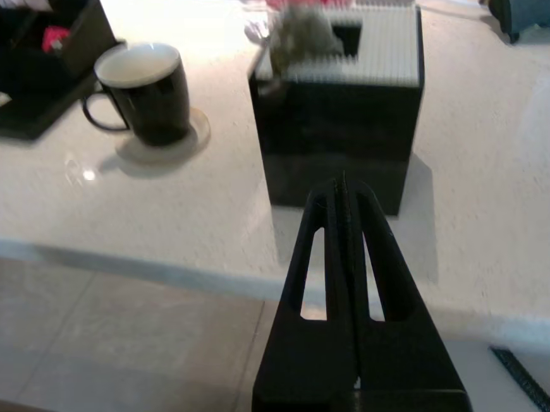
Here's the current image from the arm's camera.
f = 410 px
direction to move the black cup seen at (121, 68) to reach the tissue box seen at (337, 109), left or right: right
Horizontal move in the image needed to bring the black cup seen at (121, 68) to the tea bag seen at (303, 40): right.
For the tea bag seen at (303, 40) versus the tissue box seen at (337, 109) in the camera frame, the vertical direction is up.
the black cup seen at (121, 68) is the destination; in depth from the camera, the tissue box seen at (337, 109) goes farther
